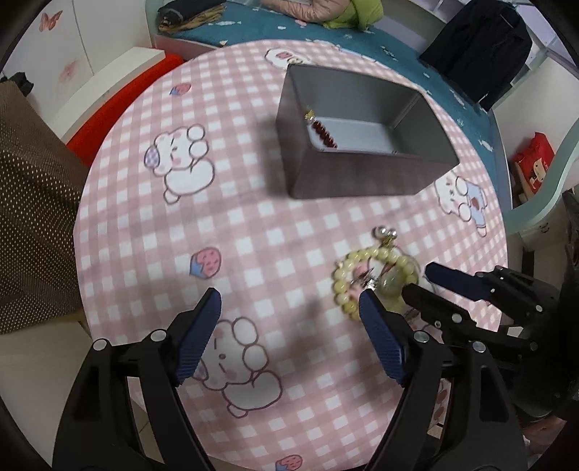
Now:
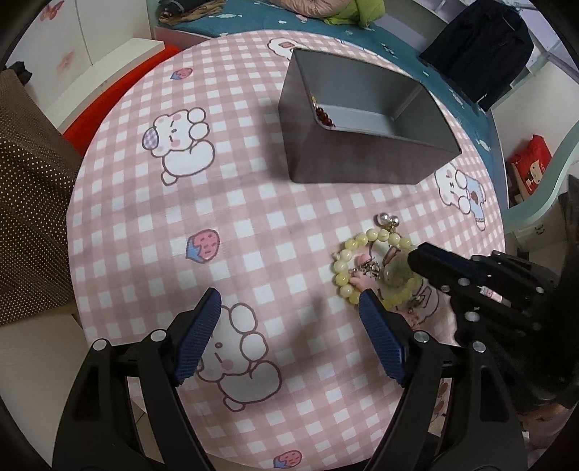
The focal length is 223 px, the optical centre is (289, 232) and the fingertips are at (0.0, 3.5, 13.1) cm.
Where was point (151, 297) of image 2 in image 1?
[158, 311]
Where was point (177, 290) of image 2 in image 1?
[182, 304]
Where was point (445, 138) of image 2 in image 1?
[444, 148]
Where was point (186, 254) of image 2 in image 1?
[190, 270]
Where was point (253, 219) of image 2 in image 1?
[253, 237]
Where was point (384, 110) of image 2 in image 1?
[382, 119]
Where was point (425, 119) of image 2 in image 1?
[423, 128]
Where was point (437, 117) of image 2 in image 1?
[435, 127]
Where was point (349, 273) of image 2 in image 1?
[347, 284]
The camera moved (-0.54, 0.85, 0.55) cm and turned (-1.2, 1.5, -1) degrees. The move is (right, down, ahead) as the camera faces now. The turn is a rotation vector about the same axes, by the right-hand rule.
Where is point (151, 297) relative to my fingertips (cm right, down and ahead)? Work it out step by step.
Same point in image 1: (158, 311)
Lens distortion: too large to triangulate
Depth by eye ≈ 12.8 cm
Right of the camera ≈ -9.5 cm
Down from the camera ≈ 4.5 cm
From the fingertips = (right, down, depth) - fingertips = (-9.5, 4.5, 12.8) - (0.0, 3.5, 13.1) = (-9.5, 1.0, -0.3) cm
Between the fingers? no
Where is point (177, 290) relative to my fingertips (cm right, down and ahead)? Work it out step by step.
Same point in image 1: (182, 304)
Lens distortion: too large to triangulate
Depth by eye ≈ 13.4 cm
Right of the camera ≈ -7.6 cm
Down from the camera ≈ 3.9 cm
From the fingertips = (right, down, depth) - fingertips = (-7.6, 3.9, 13.4) - (0.0, 3.5, 13.1) = (-7.6, 0.4, 0.3) cm
Between the fingers? no
